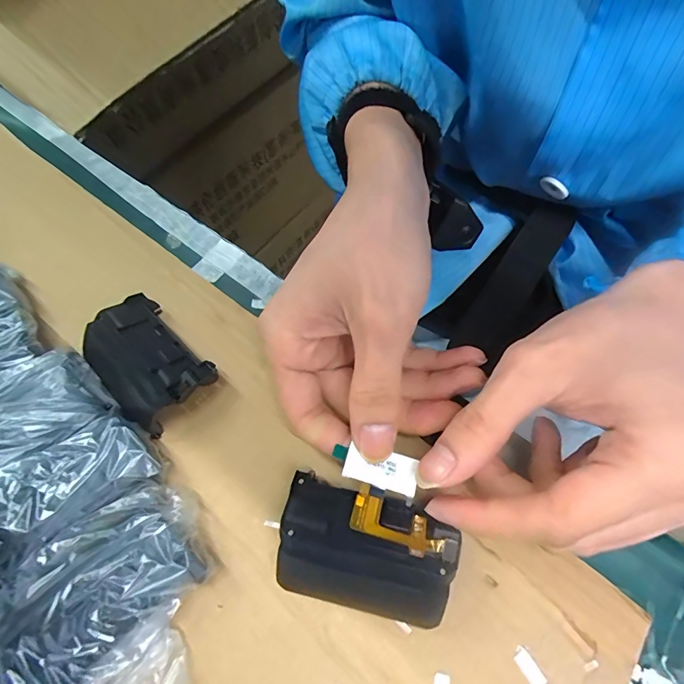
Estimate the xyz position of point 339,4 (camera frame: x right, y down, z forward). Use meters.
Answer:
(-0.002, -0.226, 0.271)

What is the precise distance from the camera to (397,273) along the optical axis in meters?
0.159

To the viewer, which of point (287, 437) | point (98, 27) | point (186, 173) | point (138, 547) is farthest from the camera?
point (186, 173)

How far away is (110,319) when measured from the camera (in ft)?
0.711

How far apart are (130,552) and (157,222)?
0.212 m

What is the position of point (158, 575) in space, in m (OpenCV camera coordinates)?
(-0.072, 0.092, 0.159)

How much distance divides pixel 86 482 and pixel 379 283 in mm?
154

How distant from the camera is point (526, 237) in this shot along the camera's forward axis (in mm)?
306

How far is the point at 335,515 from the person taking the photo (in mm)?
168

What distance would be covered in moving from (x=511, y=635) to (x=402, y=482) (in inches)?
2.91

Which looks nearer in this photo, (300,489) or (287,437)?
(300,489)

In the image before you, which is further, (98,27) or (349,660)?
(98,27)

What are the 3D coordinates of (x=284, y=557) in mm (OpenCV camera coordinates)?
(-23, 87, 162)

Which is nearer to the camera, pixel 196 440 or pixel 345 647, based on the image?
pixel 345 647

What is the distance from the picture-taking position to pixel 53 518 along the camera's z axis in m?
0.170

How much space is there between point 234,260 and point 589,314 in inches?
7.99

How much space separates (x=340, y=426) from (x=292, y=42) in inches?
12.62

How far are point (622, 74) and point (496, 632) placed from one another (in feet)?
0.895

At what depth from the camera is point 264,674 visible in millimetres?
161

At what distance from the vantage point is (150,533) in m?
0.163

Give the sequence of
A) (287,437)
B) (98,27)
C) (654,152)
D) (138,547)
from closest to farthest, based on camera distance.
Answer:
1. (138,547)
2. (287,437)
3. (654,152)
4. (98,27)

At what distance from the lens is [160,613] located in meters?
0.158

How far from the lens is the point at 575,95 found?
221 mm
